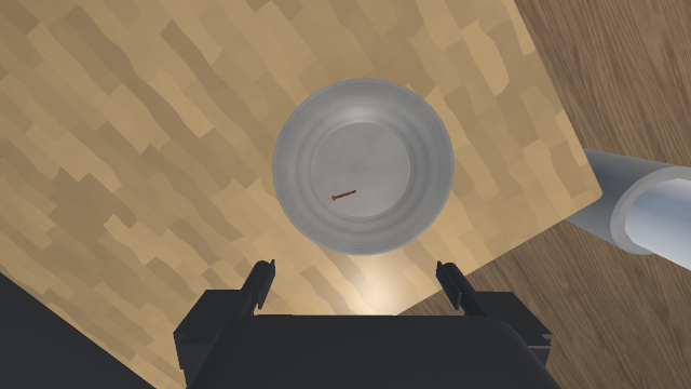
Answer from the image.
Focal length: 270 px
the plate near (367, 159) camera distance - 25.1 centimetres
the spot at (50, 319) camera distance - 40.0 centimetres
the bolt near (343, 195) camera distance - 25.8 centimetres
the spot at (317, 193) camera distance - 26.1 centimetres
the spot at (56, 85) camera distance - 23.5 centimetres
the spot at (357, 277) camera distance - 29.6 centimetres
